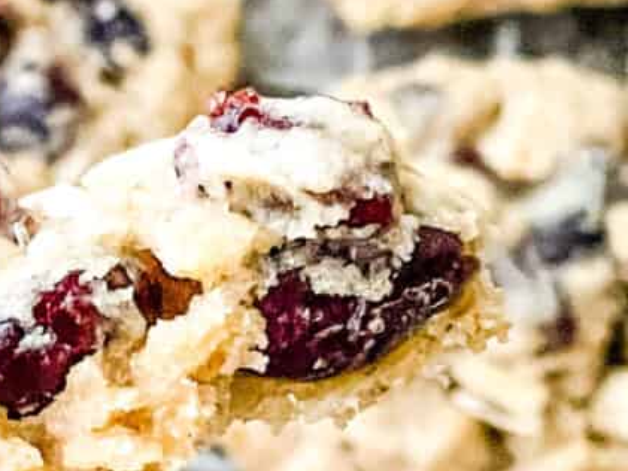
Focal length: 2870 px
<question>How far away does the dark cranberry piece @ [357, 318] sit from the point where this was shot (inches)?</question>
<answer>roughly 8.0 in</answer>
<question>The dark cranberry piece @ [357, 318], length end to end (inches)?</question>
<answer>roughly 0.6 in</answer>
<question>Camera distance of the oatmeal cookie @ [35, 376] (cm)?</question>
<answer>roughly 19.7 cm</answer>
